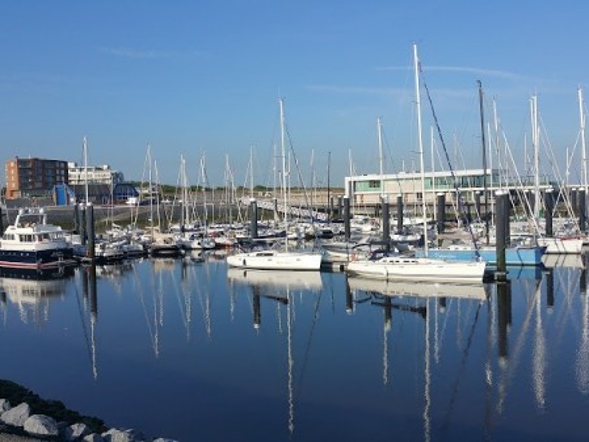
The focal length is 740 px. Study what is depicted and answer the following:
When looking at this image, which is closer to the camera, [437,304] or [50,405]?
[50,405]

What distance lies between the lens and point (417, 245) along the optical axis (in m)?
53.0

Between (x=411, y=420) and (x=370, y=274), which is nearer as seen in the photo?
(x=411, y=420)

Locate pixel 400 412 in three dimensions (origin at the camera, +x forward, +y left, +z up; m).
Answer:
(16.27, -2.34, -4.21)

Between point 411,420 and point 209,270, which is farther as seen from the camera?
point 209,270

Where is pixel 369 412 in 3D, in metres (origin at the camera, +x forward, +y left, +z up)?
(16.32, -1.65, -4.22)

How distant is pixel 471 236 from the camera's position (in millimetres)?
42334

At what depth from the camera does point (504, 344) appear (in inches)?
900

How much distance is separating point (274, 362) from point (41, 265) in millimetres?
30362

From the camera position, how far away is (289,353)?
2275 cm

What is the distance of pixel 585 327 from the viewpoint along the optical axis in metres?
25.2

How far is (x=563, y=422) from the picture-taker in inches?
594

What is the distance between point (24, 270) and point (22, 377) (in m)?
29.2

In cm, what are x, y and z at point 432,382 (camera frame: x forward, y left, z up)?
(1874, -349, -410)

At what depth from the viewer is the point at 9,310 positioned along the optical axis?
33.6m

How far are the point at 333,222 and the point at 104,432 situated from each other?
64.3 metres

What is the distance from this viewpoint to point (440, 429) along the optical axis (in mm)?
15162

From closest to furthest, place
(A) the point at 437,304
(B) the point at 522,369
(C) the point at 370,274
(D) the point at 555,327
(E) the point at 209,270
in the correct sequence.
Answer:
(B) the point at 522,369 → (D) the point at 555,327 → (A) the point at 437,304 → (C) the point at 370,274 → (E) the point at 209,270

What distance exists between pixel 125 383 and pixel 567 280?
25.2 m

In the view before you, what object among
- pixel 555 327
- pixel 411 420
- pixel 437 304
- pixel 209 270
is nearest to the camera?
pixel 411 420

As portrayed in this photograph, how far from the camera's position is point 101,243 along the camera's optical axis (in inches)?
2188

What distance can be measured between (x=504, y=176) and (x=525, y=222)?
4196 mm

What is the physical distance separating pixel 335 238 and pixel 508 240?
2144 cm
